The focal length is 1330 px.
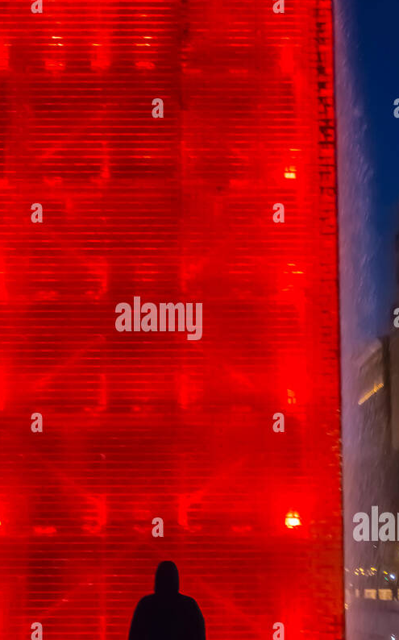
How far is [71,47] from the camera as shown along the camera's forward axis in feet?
81.1

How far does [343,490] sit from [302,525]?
53.4 inches

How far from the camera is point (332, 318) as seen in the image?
956 inches

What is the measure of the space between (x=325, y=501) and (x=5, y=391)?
6.07m

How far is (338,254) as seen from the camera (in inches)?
964

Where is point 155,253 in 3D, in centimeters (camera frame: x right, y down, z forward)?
(-79, -121, 2417)

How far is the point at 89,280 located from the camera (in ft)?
79.0

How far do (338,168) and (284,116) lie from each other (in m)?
1.39

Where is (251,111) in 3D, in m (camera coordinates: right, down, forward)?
(0.95, -3.85, 24.73)

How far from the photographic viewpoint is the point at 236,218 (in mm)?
24420

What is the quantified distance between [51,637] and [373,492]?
5847cm

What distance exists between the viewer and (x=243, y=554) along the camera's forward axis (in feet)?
76.8

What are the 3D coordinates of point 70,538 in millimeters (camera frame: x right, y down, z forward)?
(-2283, 3862, 23375)

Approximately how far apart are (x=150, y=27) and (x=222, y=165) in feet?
9.73

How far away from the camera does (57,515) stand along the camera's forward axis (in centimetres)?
2347

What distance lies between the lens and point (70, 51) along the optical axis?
24.7 metres

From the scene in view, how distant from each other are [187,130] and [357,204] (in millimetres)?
5984

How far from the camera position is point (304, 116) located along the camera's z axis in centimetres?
2475
